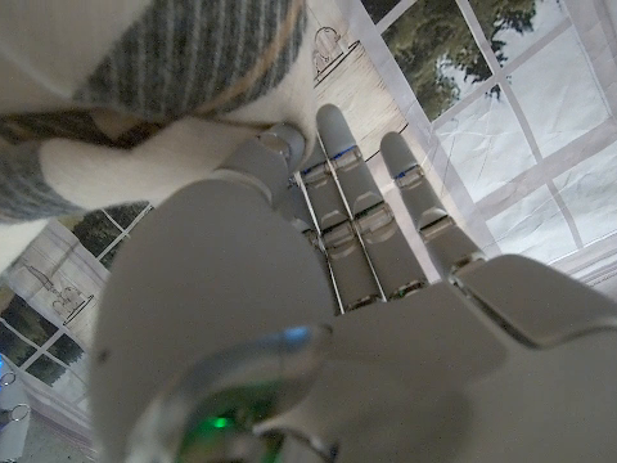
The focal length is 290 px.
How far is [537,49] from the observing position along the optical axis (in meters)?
0.305

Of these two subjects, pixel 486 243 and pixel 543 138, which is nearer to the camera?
pixel 543 138

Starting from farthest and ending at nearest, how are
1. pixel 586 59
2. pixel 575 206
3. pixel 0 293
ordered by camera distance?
1. pixel 0 293
2. pixel 575 206
3. pixel 586 59

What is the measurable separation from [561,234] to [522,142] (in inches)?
5.42

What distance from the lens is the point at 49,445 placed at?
2.465 feet

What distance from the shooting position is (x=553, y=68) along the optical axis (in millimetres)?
308

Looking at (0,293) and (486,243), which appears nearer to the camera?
(486,243)

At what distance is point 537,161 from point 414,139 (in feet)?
0.518

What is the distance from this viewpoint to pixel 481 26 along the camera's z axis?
309 millimetres

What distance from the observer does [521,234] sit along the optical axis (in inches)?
14.85

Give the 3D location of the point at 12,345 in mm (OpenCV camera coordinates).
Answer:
(-593, 212, 626)

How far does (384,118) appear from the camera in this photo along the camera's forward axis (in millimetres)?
359

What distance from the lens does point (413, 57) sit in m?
0.331

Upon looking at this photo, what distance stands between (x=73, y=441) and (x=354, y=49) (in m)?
0.993

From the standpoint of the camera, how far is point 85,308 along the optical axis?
55.5cm

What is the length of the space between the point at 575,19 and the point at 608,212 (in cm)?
22.2

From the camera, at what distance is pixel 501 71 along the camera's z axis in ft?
1.044

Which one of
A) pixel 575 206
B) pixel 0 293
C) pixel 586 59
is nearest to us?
pixel 586 59

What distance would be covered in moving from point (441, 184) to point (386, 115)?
4.41 inches

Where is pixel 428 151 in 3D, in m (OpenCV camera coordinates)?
(0.157, -0.095, 0.362)

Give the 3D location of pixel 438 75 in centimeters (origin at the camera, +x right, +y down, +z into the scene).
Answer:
(15.6, -17.0, 33.2)

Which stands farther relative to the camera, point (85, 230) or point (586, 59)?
point (85, 230)

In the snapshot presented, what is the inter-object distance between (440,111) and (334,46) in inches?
5.75
